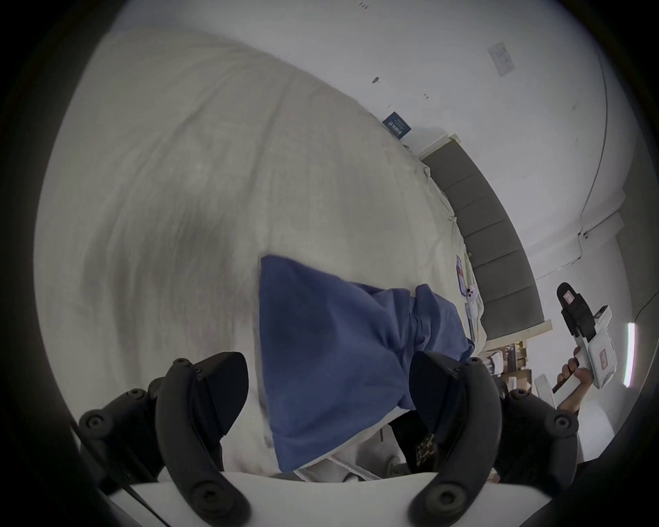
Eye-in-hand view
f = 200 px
Ranking the spot at column 230, row 227 and the spot at column 431, row 395 by depth, the farther comes out as the spot at column 230, row 227.
Measured in 3D, the distance from the spot at column 230, row 227 to the spot at column 348, row 188 is twenty-two centimetres.
From where the picture was taken, the spot at column 368, row 319 is about twenty-one centimetres away.
The direct distance between the spot at column 368, row 319 and the spot at column 321, row 185 works out to nineteen centimetres.
Measured from the camera, the spot at column 348, row 188 is thirty-one centimetres away.
